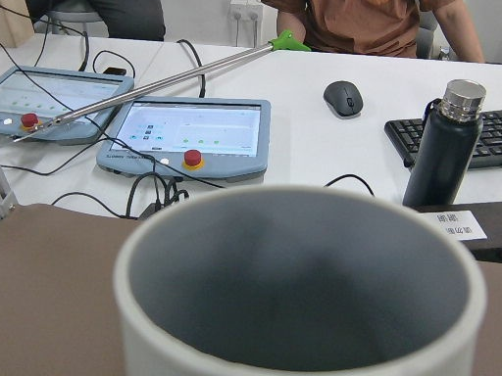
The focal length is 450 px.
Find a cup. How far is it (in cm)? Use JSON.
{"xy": [259, 280], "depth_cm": 14.9}
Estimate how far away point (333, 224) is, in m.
0.140
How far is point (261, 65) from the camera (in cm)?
110.3
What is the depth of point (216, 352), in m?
0.148
